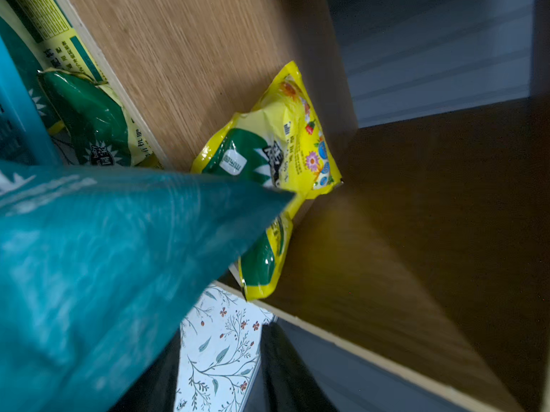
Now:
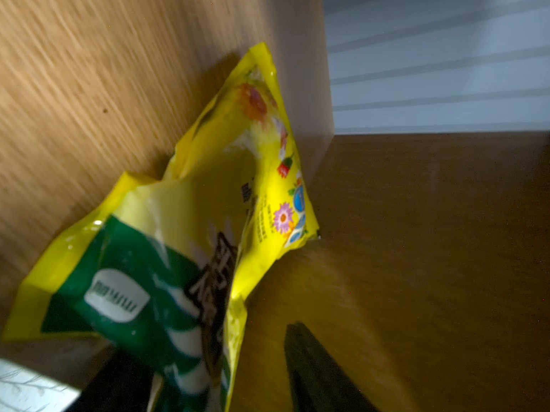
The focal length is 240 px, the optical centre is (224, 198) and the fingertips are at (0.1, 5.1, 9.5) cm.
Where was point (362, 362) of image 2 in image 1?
[369, 243]
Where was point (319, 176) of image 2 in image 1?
[347, 153]
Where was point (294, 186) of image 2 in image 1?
[318, 141]
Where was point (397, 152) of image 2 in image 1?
[405, 131]
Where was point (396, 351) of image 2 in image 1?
[394, 235]
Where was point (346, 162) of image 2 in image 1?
[367, 143]
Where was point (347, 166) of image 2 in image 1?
[368, 145]
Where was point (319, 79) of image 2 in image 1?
[342, 96]
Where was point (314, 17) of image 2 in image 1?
[333, 55]
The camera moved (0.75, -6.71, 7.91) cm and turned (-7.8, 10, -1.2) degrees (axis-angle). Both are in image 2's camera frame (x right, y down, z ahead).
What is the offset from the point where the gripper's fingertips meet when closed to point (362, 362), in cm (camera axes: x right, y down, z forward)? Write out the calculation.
In image 1: (369, 243)
Lens distortion: small
With the camera's turn undone = (369, 243) rotated by (7.8, -10, 1.2) degrees = (315, 210)
Shift in y = 210 - 362 = -152 px
Pixels from centre = 210 - 198 = 12 px
Depth = (focal length * move down - pixels from centre * move ahead) / shift = (240 * (-6.71) - 12 * 7.91) / (-152) = (-1610.4 - 94.92) / (-152) = -1705.32 / (-152) = 11.2 cm
Right of the camera ~ 6.5 cm
Down from the camera ~ 7.2 cm
Offset = (right, down, depth) - fingertips = (6.5, 7.2, 11.2) - (0.1, 5.1, 9.5) = (6.4, 2.1, 1.7) cm
Is that point where the fingertips would close? no
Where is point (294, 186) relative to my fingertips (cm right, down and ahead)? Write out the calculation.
In image 1: (318, 141)
Lens distortion: small, but non-square pixels can throw off triangulation
Estimated depth ~ 12.6 cm
Right of the camera = (x - centre x) * depth / focal length = (294 - 224) * 12.6 / 240 = 3.7 cm
Down from the camera = (y - centre y) * depth / focal length = (186 - 198) * 12.6 / 240 = -0.6 cm
Offset = (right, down, depth) - fingertips = (3.7, -0.6, 12.6) - (0.1, 5.1, 9.5) = (3.6, -5.7, 3.1) cm
Is that point where the fingertips would close? no
